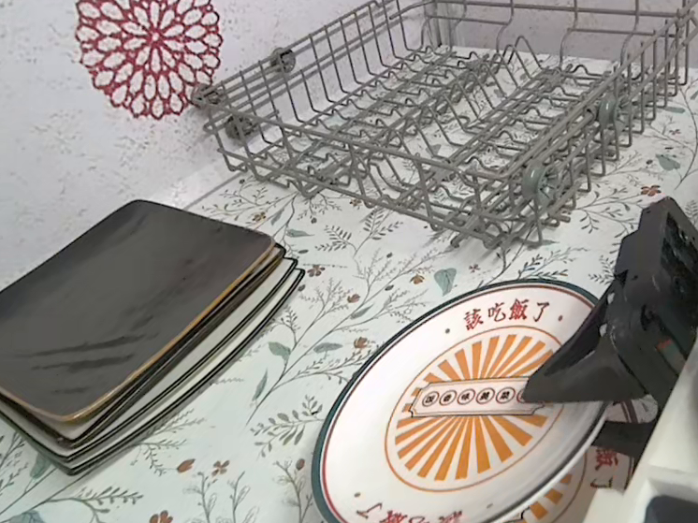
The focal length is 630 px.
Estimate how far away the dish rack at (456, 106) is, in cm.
73.5
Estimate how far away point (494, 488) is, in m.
0.312
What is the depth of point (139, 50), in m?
0.703
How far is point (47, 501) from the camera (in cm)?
42.3
